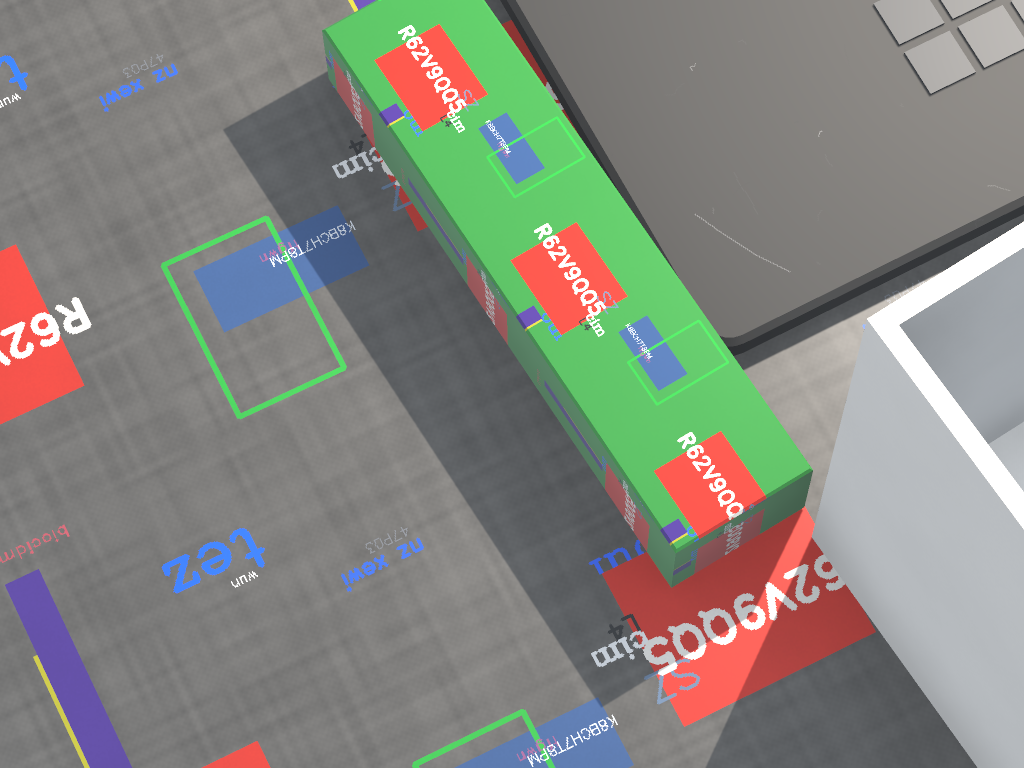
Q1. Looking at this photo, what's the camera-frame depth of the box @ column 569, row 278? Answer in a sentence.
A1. From the lens, the box @ column 569, row 278 is about 924 mm away.

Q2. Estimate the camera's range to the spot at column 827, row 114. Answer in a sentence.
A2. The spot at column 827, row 114 sits 967 mm from the camera.

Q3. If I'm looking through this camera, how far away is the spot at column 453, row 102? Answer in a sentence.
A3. The spot at column 453, row 102 is at a depth of 945 mm.

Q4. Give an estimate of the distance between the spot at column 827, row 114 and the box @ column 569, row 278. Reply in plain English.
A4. Straight-line distance, the spot at column 827, row 114 to the box @ column 569, row 278: 104 mm.

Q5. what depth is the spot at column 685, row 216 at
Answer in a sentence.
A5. From the viewpoint of this photo, the spot at column 685, row 216 is 956 mm away.

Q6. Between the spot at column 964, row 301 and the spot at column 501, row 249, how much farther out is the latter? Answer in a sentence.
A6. Depth-wise, the spot at column 501, row 249 exceeds the spot at column 964, row 301 by 139 mm.

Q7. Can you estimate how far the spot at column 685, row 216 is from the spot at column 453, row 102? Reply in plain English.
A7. Straight-line distance, the spot at column 453, row 102 to the spot at column 685, row 216: 78 mm.

